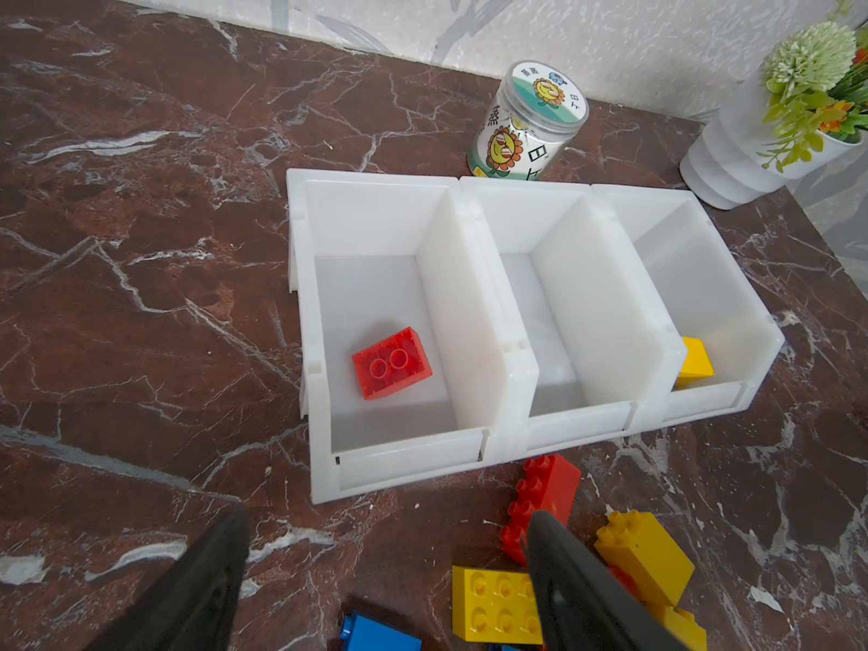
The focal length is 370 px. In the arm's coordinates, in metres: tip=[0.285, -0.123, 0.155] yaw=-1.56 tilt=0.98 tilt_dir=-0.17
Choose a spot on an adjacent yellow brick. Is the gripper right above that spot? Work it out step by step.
Adjacent yellow brick: at (678, 620)
Where the gripper would land: (320, 536)
Error right in the picture ≈ 0.232 m
Error up in the picture ≈ -0.048 m
Picture right, in the arm's axes = (cos(yaw), sin(yaw)) = (cos(-1.56), sin(-1.56)) = (0.011, -1.000)
Picture up, in the arm's axes = (-sin(yaw), cos(yaw)) = (1.000, 0.011)
Move = error right × picture right + error up × picture up = 0.232 × (0.011, -1.000) + (-0.048) × (1.000, 0.011) = (-0.045, -0.233) m
New position = tip + move = (0.285, -0.123) + (-0.045, -0.233) = (0.240, -0.356) m
Distance to move = √((-0.045)² + (-0.233)²) = 0.237 m
Lined up (within 0.02 m)? 0.237 ≥ 0.02, so no
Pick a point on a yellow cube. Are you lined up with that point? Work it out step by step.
Yellow cube: at (697, 369)
Where the gripper would land: (320, 536)
Error right in the picture ≈ 0.303 m
Error up in the picture ≈ 0.112 m
Picture right, in the arm's axes = (cos(yaw), sin(yaw)) = (cos(-1.56), sin(-1.56)) = (0.011, -1.000)
Picture up, in the arm's axes = (-sin(yaw), cos(yaw)) = (1.000, 0.011)
Move = error right × picture right + error up × picture up = 0.303 × (0.011, -1.000) + 0.112 × (1.000, 0.011) = (0.115, -0.302) m
New position = tip + move = (0.285, -0.123) + (0.115, -0.302) = (0.400, -0.425) m
Distance to move = √(0.115² + (-0.302)²) = 0.323 m
Lined up (within 0.02 m)? 0.323 ≥ 0.02, so no
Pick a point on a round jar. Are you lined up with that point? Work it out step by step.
Round jar: at (537, 114)
Where the gripper would land: (320, 536)
Error right in the picture ≈ 0.155 m
Error up in the picture ≈ 0.298 m
Picture right, in the arm's axes = (cos(yaw), sin(yaw)) = (cos(-1.56), sin(-1.56)) = (0.011, -1.000)
Picture up, in the arm's axes = (-sin(yaw), cos(yaw)) = (1.000, 0.011)
Move = error right × picture right + error up × picture up = 0.155 × (0.011, -1.000) + 0.298 × (1.000, 0.011) = (0.300, -0.152) m
New position = tip + move = (0.285, -0.123) + (0.300, -0.152) = (0.585, -0.275) m
Distance to move = √(0.300² + (-0.152)²) = 0.336 m
Lined up (within 0.02 m)? 0.336 ≥ 0.02, so no
